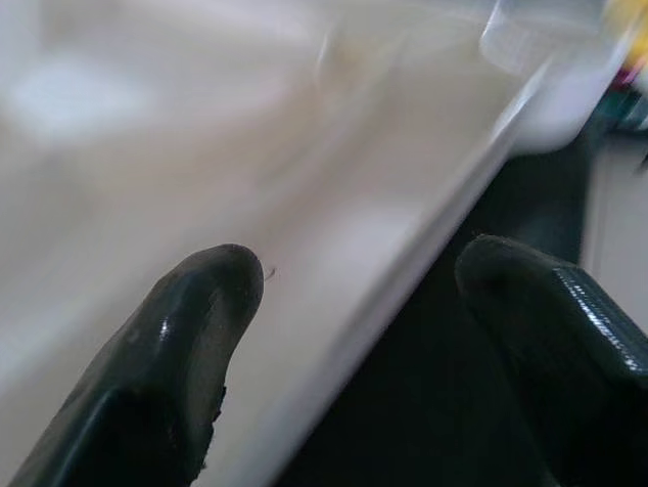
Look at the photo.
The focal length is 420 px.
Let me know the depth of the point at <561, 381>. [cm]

It's about 6.5 cm away.

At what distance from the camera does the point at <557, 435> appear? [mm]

Approximately 66 mm.

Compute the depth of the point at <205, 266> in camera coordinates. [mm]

Approximately 78 mm.

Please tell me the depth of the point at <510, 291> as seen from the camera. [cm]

That's 7.9 cm.

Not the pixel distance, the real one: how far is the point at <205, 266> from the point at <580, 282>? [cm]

roughly 6.5 cm

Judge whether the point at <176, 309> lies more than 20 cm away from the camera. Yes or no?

No.

